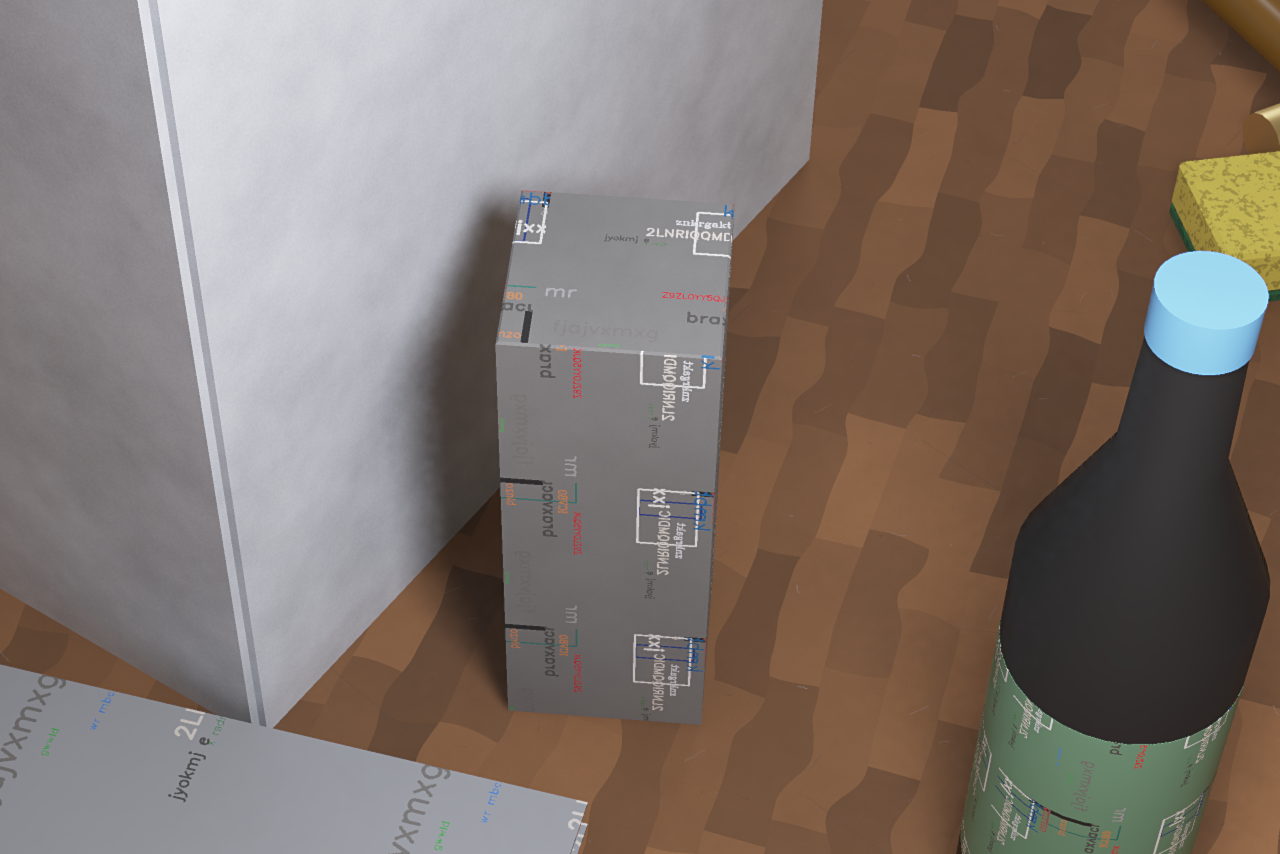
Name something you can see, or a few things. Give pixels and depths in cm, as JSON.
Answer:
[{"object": "bottle", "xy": [1132, 602], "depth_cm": 72.5}]

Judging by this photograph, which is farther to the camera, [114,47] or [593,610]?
[593,610]

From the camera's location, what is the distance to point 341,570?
36.86 inches

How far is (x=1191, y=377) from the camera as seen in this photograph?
0.679 m

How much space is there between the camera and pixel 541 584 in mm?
893

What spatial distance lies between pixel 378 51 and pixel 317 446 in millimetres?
149

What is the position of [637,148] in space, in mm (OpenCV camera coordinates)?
(-1, -110, 1002)

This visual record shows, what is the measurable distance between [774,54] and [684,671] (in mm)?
295

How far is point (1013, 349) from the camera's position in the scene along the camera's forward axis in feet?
3.559

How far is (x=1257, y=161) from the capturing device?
1.125 m

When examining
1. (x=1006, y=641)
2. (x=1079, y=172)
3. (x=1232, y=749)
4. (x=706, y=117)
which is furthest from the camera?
(x=1079, y=172)

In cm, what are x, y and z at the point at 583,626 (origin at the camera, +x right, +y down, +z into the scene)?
(-2.0, 7.1, 90.9)

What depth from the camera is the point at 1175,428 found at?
2.274ft

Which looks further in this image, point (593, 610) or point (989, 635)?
point (989, 635)

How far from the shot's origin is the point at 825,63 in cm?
121.5

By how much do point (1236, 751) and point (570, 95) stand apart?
1.131ft

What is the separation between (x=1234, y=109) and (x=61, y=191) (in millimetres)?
623

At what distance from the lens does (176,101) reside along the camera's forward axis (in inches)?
28.48
